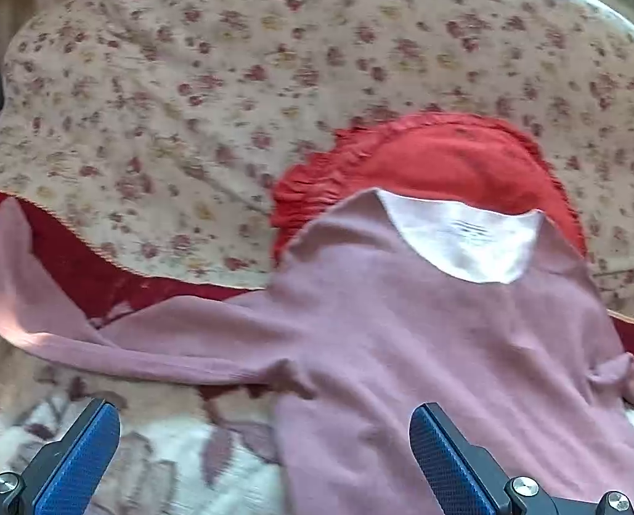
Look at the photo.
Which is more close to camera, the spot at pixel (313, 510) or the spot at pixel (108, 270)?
The spot at pixel (313, 510).

